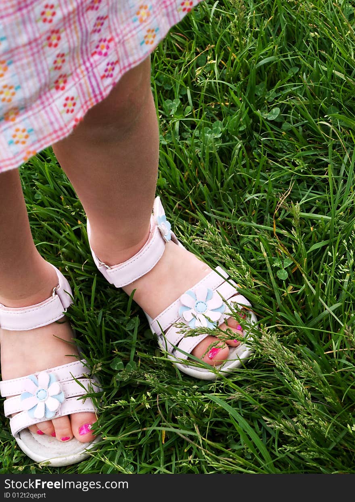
Operator: How far off is the white sandal at pixel (187, 305) from the pink sandal strap at pixel (189, 312)?
Robot: 0.2 inches
Operator: How wide is the white sandal at pixel (187, 305) from the gripper's point of view?
Robot: 2.4 inches
Operator: Report the depth value at the pink sandal strap at pixel (189, 312).
Robot: 18.7 inches
Operator: What is the distance between the camera and the white sandal at pixel (187, 305)?
Robot: 18.8 inches
